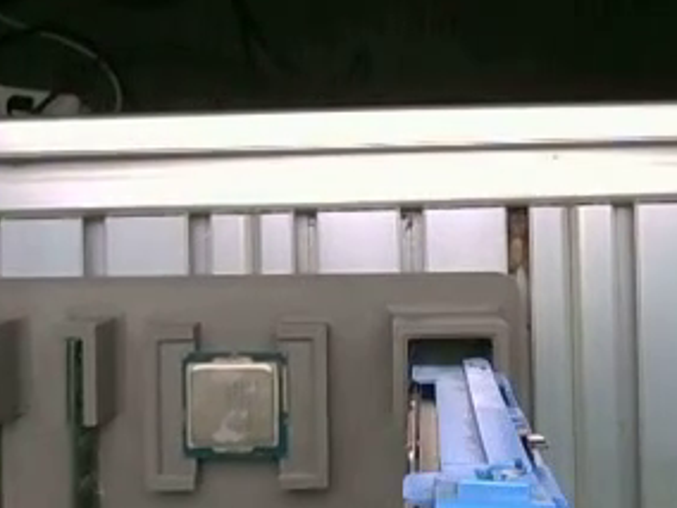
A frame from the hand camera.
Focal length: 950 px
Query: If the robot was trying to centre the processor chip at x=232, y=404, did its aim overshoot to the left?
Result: no
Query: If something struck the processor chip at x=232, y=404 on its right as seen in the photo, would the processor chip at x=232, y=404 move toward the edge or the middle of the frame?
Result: the edge
